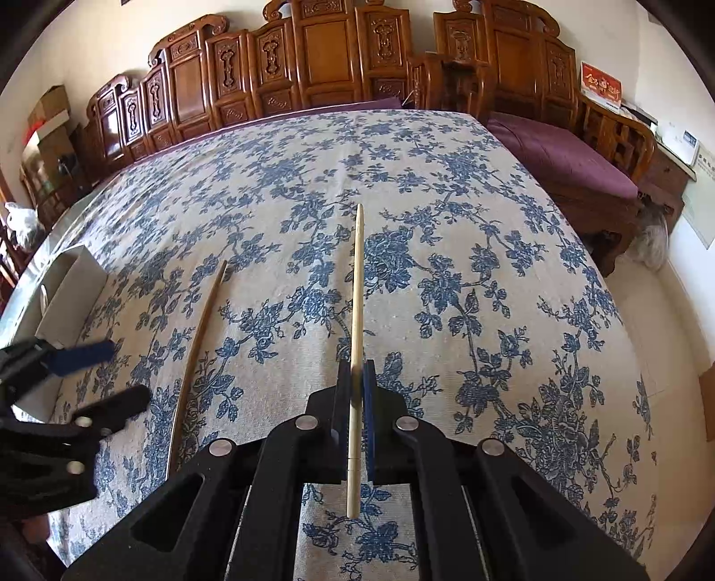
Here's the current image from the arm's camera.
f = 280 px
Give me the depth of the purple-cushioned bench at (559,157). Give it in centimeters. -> approximately 51.8 cm
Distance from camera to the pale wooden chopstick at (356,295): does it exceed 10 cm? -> yes
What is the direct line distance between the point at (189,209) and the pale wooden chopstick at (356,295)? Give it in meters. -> approximately 0.274 m
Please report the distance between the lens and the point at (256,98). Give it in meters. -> approximately 0.922 m
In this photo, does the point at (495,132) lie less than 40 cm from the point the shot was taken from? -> no
